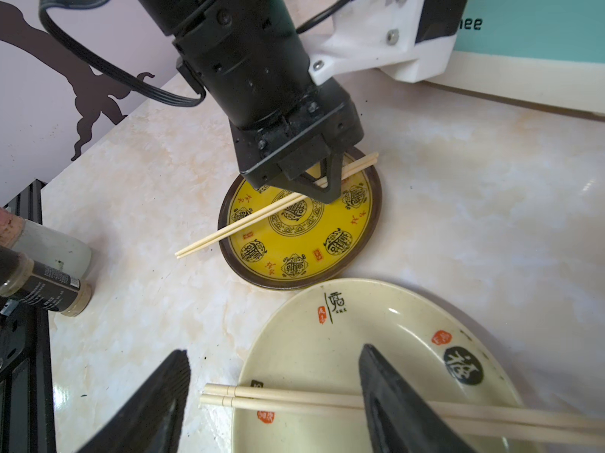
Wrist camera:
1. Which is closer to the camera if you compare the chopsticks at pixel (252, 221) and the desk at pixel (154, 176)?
The chopsticks
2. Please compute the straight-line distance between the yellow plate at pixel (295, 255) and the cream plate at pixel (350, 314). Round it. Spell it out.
Six centimetres
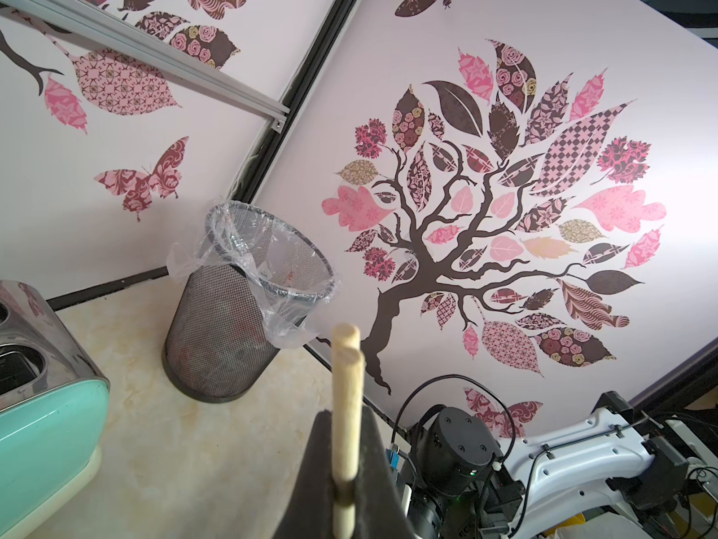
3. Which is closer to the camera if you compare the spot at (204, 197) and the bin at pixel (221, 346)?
The bin at pixel (221, 346)
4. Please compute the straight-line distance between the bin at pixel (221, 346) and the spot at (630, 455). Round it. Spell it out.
Fifty-five centimetres
